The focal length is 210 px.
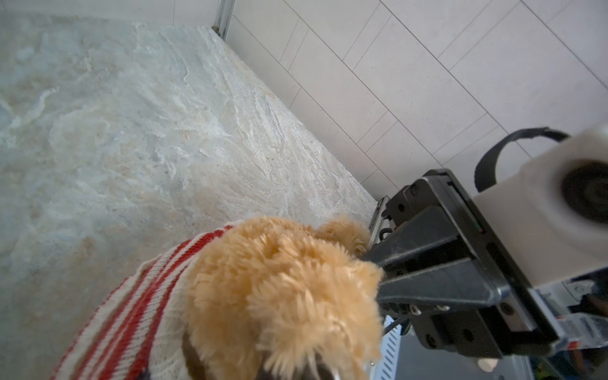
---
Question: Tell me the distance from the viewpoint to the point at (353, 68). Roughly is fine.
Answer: approx. 567mm

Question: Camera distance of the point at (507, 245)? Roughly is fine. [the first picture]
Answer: approx. 115mm

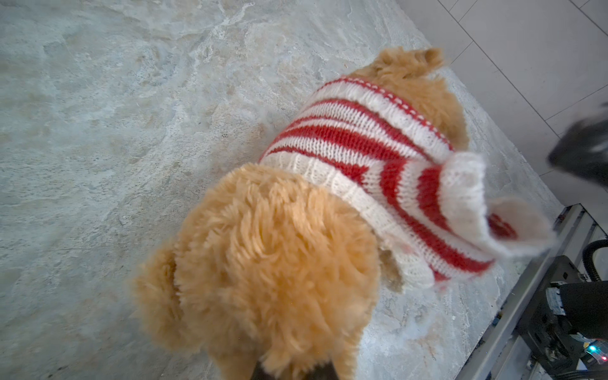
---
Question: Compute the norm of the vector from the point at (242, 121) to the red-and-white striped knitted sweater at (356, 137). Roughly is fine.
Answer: approx. 184mm

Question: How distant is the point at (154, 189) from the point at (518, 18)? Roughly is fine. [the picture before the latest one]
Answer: approx. 709mm

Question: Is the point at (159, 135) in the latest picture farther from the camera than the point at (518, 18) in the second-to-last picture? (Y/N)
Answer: N

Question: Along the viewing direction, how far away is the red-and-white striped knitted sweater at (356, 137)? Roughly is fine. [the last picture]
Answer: approx. 103mm

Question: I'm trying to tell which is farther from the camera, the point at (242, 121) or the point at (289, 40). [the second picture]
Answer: the point at (289, 40)

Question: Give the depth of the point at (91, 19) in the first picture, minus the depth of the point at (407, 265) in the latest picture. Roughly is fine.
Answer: 334mm

